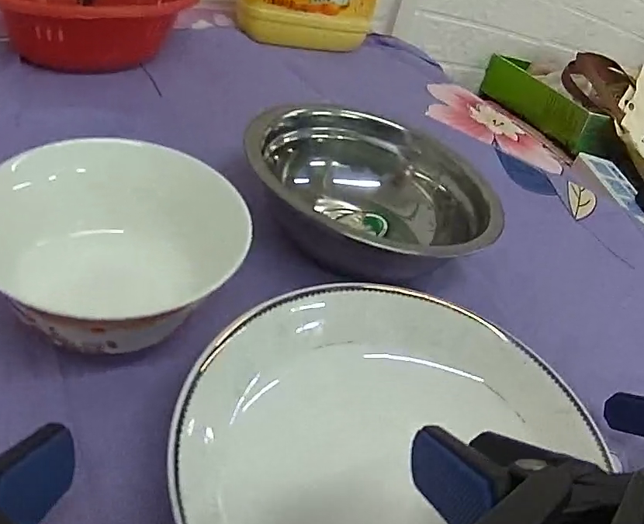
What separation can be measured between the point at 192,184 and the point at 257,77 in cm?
26.1

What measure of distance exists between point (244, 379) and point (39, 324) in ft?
0.25

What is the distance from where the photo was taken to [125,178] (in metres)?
0.25

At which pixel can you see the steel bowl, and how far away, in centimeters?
[371, 185], 33.9 centimeters

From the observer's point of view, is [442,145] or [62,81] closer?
[442,145]

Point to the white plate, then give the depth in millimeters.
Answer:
(381, 434), 221 millimeters

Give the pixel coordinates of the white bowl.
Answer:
(105, 241)

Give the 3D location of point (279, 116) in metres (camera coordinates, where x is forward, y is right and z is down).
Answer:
(0.323, -0.023, -0.083)

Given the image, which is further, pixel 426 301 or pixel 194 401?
pixel 426 301

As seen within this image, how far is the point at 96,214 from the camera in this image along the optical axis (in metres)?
0.25

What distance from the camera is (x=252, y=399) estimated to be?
0.666 feet

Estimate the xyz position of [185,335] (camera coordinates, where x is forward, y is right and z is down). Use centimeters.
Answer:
(23.9, -5.8, 3.1)

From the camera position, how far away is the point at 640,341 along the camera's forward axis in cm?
33.3

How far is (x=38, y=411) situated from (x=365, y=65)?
493 mm

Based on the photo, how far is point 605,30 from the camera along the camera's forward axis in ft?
3.22

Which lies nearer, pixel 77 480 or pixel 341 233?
pixel 77 480

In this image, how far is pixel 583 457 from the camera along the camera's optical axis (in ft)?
0.71

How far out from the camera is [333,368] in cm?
23.0

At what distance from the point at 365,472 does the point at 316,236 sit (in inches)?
4.41

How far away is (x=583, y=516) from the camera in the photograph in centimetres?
8.3

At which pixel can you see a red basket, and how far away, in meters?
[91, 17], 0.362 meters
